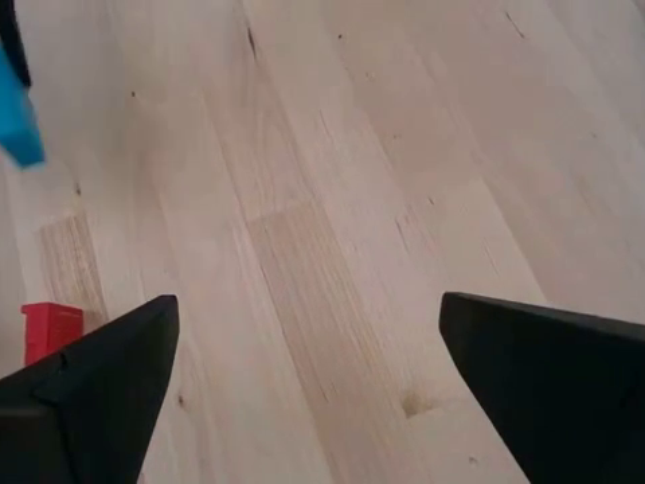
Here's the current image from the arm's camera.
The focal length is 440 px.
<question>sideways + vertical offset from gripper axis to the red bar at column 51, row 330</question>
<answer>left 125 mm, down 66 mm</answer>
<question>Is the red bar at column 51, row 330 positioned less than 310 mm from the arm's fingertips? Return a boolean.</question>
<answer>true</answer>
